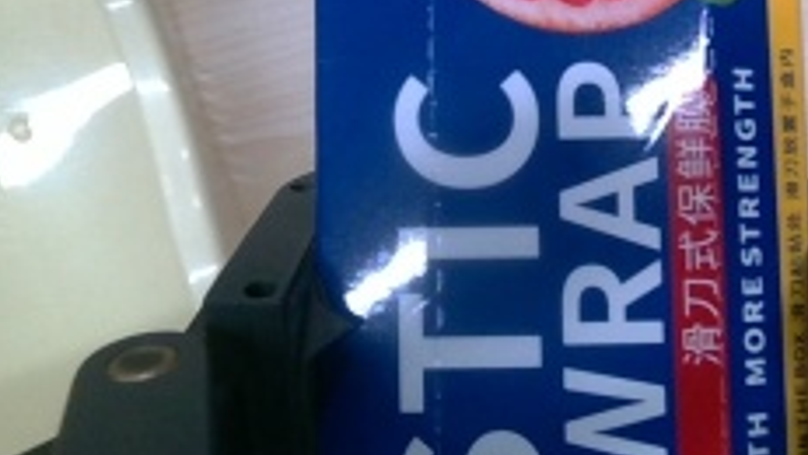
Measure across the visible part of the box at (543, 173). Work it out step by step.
Real size ≈ 5.2 cm
Opposite edges: (321, 175), (807, 172)
Size in pixels = √((807 − 321)² + (175 − 172)²) = 486 px
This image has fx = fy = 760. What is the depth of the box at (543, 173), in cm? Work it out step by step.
Depth = focal length × real size / size in pixels = 760 × 5.2 / 486 = 8.1 cm
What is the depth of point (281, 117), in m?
0.322
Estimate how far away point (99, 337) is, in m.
0.314
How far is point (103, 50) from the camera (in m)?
0.310
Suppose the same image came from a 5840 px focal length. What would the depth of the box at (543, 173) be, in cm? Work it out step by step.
Depth = focal length × real size / size in pixels = 5840 × 5.2 / 486 = 62.5 cm
